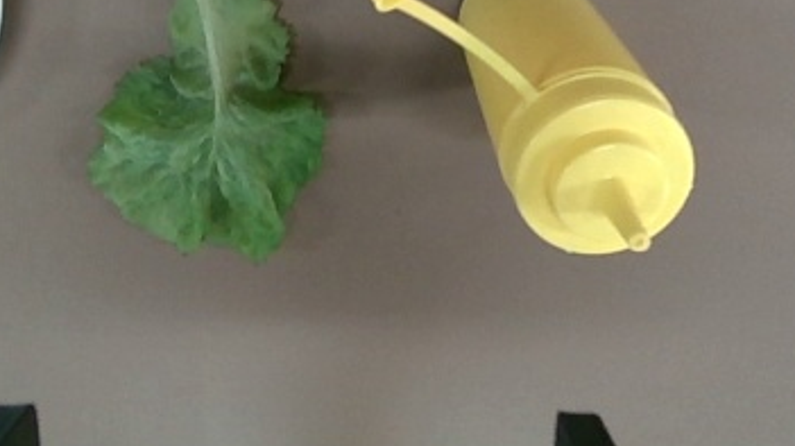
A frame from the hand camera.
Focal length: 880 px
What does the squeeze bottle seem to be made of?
Plastic
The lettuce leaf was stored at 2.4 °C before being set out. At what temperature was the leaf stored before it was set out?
The leaf was stored at 2.4 °C.
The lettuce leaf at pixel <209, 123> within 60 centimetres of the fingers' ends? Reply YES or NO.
YES
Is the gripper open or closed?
Open
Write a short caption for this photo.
Lettuce leaf and yellow squeeze bottle
